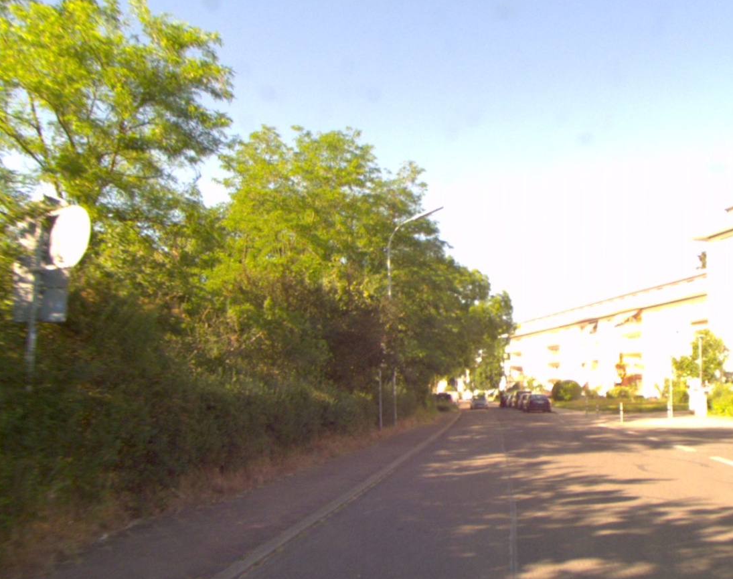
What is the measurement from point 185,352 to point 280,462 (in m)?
2.70

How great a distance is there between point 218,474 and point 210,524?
190 centimetres

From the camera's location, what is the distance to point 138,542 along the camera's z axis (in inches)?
274

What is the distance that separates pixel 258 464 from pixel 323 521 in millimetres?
3465

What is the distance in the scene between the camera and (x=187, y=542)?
6890 mm

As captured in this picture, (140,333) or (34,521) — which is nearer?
(34,521)

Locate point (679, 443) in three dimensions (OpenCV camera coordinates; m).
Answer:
(7.09, 3.41, 12.46)

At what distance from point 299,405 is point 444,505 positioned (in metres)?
5.27

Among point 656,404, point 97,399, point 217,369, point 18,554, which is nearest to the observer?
point 18,554

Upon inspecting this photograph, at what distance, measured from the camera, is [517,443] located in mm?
14408

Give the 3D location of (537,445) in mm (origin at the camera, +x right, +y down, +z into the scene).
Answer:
(4067, 3641, 13482)

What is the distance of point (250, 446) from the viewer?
10645 mm

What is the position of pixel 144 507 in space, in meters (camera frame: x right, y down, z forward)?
(-2.71, 2.75, 7.85)

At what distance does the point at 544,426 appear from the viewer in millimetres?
19103

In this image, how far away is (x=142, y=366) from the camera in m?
7.85

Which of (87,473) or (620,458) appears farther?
(620,458)

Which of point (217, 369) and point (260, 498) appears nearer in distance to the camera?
point (260, 498)

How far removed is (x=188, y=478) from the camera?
861 centimetres

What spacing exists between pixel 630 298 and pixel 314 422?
71372mm

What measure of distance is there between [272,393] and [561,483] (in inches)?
255

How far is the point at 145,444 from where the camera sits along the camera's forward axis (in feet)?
25.4

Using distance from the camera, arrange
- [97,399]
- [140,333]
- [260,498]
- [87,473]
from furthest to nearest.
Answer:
1. [260,498]
2. [140,333]
3. [97,399]
4. [87,473]

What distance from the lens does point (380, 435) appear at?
802 inches
